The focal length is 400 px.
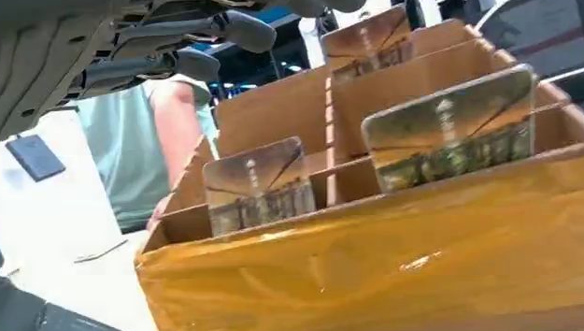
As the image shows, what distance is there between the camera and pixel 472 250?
154mm

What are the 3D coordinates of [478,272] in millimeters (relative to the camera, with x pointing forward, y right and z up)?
(155, 72, -41)

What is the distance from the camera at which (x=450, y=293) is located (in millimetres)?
159

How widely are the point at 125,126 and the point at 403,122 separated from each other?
0.99 meters

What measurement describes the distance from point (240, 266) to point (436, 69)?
0.585 ft

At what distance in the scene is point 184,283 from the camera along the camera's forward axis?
0.587 ft

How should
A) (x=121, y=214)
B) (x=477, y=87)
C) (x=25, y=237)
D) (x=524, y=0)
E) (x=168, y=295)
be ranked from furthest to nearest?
(x=524, y=0)
(x=121, y=214)
(x=25, y=237)
(x=168, y=295)
(x=477, y=87)

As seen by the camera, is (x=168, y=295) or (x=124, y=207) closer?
(x=168, y=295)

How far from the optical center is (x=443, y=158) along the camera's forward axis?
0.15m

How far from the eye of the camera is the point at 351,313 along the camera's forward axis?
0.17 meters

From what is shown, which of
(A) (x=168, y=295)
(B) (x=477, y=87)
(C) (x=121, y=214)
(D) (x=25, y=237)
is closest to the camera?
(B) (x=477, y=87)

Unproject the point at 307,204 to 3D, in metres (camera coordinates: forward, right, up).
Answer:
(0.189, 0.007, -0.018)

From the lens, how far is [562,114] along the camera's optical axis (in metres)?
0.17

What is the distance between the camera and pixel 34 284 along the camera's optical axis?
0.55 metres

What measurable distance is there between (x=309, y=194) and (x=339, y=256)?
0.04 m

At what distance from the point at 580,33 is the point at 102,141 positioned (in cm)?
144.7

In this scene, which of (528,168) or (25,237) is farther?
(25,237)

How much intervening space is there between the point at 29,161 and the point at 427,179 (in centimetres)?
59.5

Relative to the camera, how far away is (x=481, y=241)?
0.15 metres

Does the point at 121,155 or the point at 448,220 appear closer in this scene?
the point at 448,220

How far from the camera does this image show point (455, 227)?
0.15 m

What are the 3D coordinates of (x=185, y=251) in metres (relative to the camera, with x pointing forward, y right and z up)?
(0.177, -0.048, -0.039)
